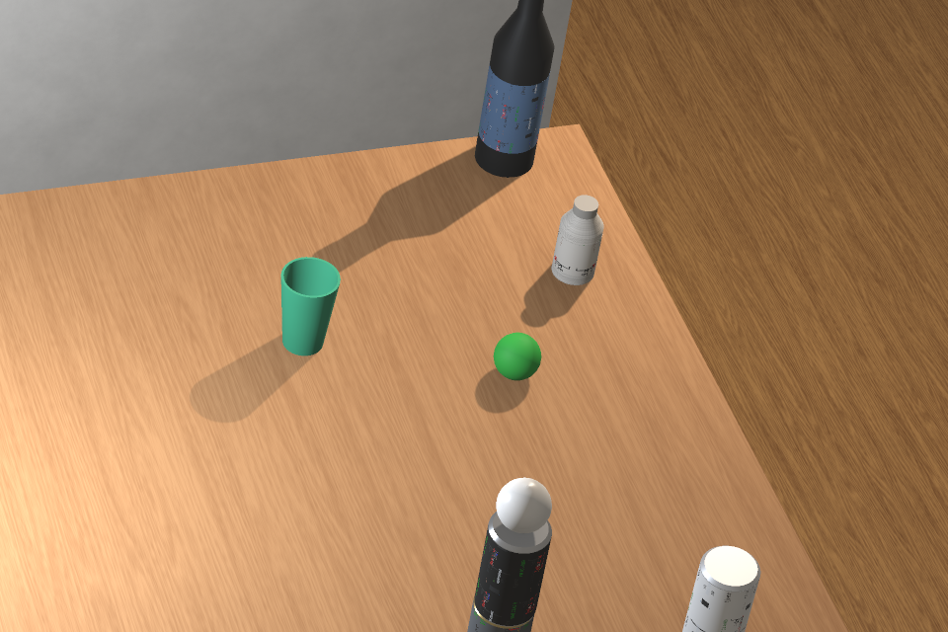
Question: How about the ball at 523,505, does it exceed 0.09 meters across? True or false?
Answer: false

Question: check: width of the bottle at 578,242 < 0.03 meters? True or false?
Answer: false

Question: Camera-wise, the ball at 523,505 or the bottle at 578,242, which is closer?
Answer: The ball is nearer.

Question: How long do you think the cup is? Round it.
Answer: My estimate is 0.1 meters.

